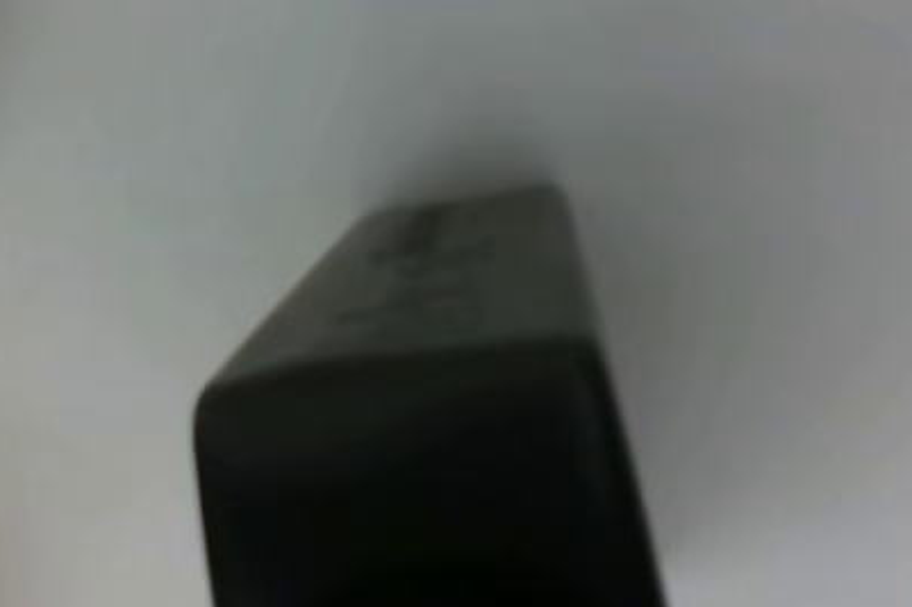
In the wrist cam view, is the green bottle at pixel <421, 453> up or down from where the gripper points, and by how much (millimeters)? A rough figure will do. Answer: 17 millimeters up.
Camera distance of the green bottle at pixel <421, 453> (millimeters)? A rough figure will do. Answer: 101 millimeters.
